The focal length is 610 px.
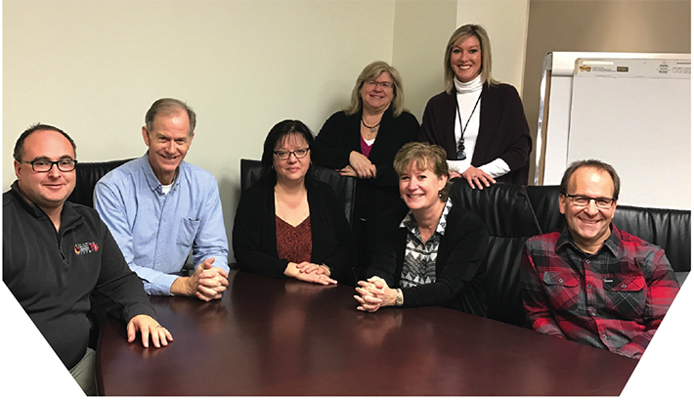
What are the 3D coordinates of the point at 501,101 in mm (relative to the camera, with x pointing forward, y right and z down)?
(3270, 829, -528)

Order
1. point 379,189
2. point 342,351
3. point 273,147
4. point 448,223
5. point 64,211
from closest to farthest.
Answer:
1. point 342,351
2. point 64,211
3. point 448,223
4. point 273,147
5. point 379,189

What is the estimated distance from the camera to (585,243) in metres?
2.11

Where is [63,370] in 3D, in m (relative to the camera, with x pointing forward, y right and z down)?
(1.53, -0.71, 0.43)

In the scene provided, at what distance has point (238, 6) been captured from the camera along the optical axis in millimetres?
3615

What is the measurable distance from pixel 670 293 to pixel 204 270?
62.1 inches

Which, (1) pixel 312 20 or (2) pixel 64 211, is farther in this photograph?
(1) pixel 312 20

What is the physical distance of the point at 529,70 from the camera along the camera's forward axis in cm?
436

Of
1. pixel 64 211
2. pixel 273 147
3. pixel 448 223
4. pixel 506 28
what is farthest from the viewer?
pixel 506 28

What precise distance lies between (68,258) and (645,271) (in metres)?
1.90

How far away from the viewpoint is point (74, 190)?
2697 mm

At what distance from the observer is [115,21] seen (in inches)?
122

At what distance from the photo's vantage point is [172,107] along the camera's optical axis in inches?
96.3

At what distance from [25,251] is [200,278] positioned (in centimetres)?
55

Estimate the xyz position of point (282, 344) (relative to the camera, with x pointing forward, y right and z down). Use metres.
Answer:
(1.70, -0.18, 0.40)

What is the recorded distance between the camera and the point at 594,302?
208 centimetres

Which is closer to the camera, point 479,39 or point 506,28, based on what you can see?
point 479,39

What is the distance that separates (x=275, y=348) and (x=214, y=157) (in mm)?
2164

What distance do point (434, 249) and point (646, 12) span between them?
107 inches

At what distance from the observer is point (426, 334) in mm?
1820

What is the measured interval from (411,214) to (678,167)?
1.91 metres

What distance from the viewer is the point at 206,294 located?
2.11m

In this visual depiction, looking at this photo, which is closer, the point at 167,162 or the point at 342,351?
the point at 342,351
